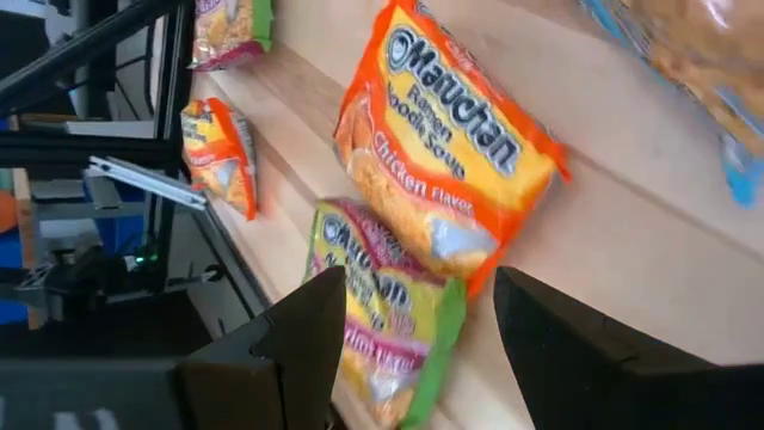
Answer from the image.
Which way is the green-edged packet at (376, 313) from the gripper, left or right?
left
How far is the green-edged packet at (376, 313) displaced vertically from the end effector's aim, in the end effector frame?
0.073 metres down
How far in the gripper's pointing direction does the green-edged packet at (376, 313) lie beyond the fingertips?
0.093 metres
